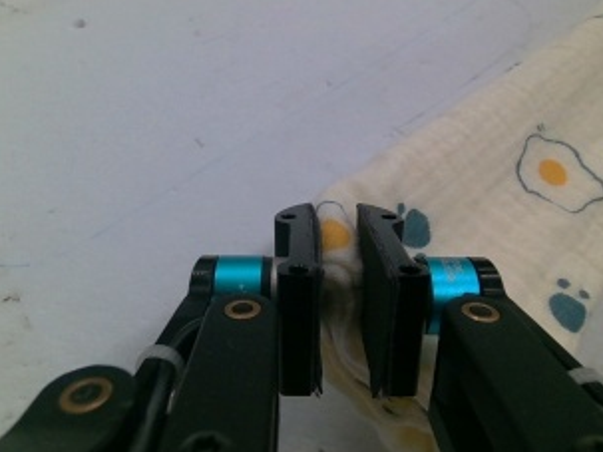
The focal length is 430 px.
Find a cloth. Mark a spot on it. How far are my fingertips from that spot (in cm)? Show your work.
Where the fingertips would meet: at (329, 249), depth: about 11.4 cm
Cloth: at (530, 184), depth: about 12.2 cm
Ahead = object depth - fingertip depth = 12.2 - 11.4 = 0.8 cm
Right of the fingertips: about 5.8 cm
Down from the fingertips: about -1.8 cm
Distance = sqrt(ahead^2 + right^2 + down^2) = sqrt(0.8^2 + 5.8^2 + (-1.8)^2) = 6.1 cm
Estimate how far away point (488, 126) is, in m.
0.129
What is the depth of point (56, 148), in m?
0.171
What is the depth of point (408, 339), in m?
0.079
